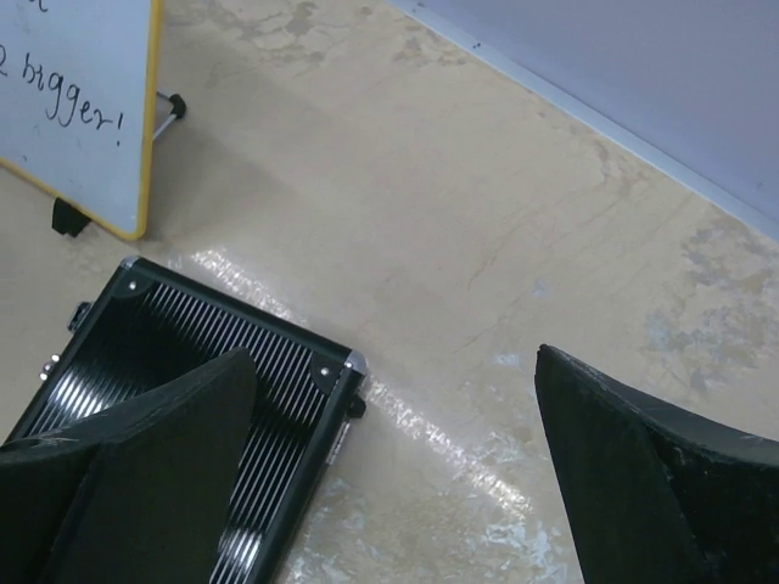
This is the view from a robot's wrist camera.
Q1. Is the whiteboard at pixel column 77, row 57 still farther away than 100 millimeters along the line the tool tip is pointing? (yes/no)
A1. yes

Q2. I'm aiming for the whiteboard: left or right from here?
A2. left

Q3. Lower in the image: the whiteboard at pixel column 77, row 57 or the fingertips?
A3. the fingertips

